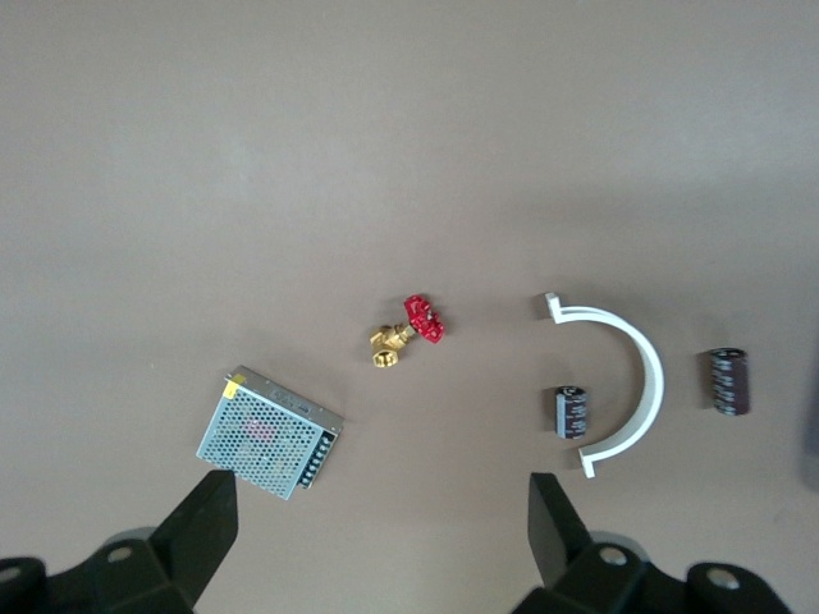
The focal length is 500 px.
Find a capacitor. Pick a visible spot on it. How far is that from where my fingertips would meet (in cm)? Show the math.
Where the fingertips would meet: at (382, 499), depth ≈ 16.4 cm
Capacitor: at (730, 361), depth ≈ 47.6 cm
Forward = object depth - fingertip depth = 47.6 - 16.4 = 31.2 cm
Right of the fingertips ≈ 31.7 cm
Down from the fingertips ≈ -1.5 cm
Total distance = √(forward² + right² + down²) = √(31.2² + 31.7² + (-1.5)²) = 44.5 cm
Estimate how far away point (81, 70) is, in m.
0.476
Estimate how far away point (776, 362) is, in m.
0.501
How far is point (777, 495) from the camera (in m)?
0.534
